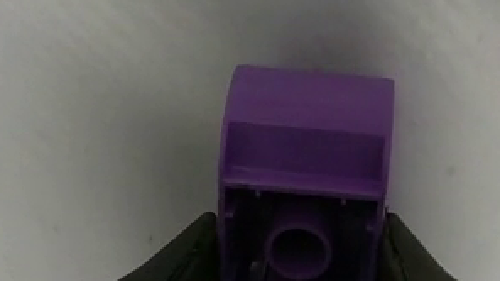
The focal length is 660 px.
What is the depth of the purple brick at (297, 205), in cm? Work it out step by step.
Physical span ≈ 3.0 cm
Endpoints: (221, 199), (384, 213)
Span in pixels = √((384 − 221)² + (213 − 199)²) = 164 px
Depth = focal length × physical span ÷ span in pixels = 660 × 3.0 ÷ 164 = 12.1 cm
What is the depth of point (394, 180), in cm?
14.8
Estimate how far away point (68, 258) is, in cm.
16.2
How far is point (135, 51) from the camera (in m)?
0.138
